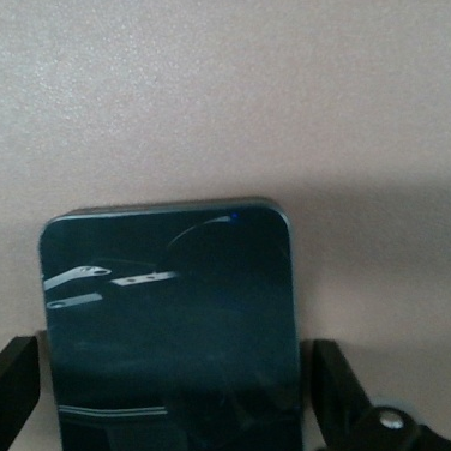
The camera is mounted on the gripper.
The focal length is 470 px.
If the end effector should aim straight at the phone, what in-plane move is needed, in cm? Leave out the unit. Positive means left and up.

[+0.0, +3.0]

